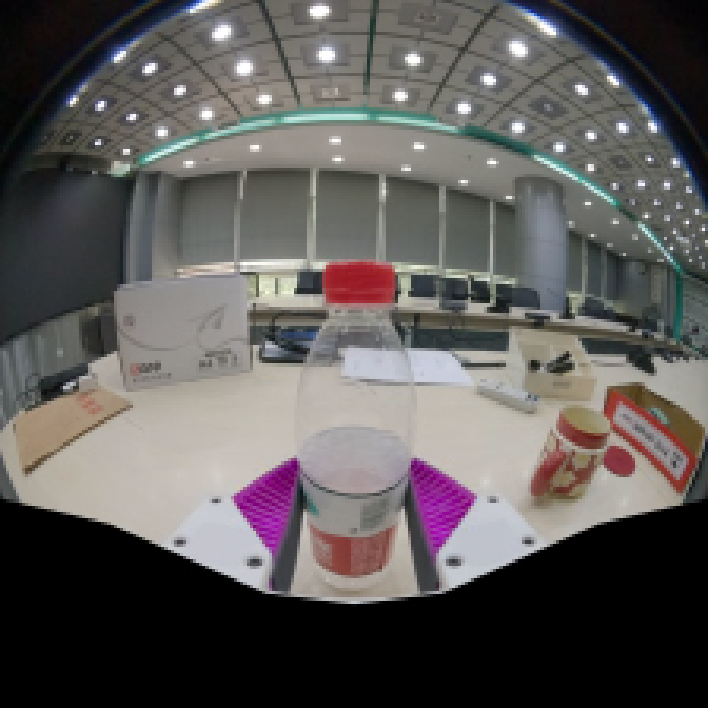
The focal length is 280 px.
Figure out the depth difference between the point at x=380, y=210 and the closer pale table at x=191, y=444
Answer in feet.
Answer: 14.8 feet.
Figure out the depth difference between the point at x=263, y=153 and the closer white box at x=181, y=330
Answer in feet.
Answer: 9.5 feet.
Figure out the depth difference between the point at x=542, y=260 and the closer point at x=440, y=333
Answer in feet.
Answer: 4.9 feet.
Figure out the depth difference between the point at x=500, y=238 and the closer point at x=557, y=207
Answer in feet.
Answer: 7.4 feet.
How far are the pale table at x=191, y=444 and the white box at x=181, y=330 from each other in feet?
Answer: 0.9 feet.
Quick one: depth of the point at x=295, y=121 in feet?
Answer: 8.3 feet.
